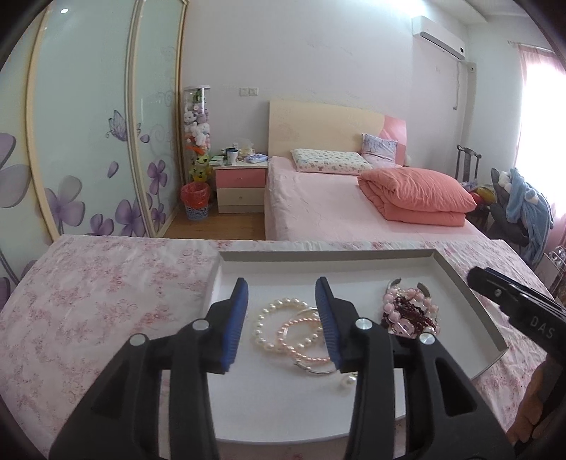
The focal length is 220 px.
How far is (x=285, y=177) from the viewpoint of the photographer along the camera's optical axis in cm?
153.4

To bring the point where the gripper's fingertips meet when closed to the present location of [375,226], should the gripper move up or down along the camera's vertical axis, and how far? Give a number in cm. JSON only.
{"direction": "up", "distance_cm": 5.5}

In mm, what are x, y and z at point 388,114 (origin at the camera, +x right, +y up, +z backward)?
(1145, 1259, -1896)

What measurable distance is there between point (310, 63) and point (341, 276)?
213.5 cm

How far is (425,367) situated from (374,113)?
236.4cm

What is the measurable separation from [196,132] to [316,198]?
124.7 centimetres

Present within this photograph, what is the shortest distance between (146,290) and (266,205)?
4.608 feet

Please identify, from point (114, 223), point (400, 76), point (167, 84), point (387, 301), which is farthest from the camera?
point (400, 76)

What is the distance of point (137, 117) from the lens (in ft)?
3.417

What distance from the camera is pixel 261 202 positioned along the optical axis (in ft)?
6.323

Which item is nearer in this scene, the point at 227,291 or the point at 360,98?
the point at 227,291

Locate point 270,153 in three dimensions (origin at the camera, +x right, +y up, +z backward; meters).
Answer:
(-0.109, 0.731, -1.962)

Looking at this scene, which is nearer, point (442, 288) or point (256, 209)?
point (442, 288)

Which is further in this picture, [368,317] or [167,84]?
[167,84]

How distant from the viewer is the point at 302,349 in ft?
0.601

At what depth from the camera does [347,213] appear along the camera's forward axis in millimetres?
1127

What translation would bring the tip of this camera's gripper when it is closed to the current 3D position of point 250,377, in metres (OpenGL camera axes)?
(-0.028, -0.093, -0.027)

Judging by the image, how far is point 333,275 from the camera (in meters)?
0.272

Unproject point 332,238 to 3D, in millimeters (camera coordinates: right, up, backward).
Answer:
(217, -33, -923)

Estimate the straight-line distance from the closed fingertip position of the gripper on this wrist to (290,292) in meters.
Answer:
0.125

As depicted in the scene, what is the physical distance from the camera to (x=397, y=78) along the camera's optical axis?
1.675 m

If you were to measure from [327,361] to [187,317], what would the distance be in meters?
0.152

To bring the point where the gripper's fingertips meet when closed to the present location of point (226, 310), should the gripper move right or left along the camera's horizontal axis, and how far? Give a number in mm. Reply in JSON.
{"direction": "left", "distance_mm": 24}

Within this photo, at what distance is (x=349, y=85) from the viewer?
1.738m

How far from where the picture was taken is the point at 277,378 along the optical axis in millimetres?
158

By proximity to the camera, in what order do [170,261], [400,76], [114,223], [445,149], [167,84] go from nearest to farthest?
1. [170,261]
2. [114,223]
3. [167,84]
4. [400,76]
5. [445,149]

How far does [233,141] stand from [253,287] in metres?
1.992
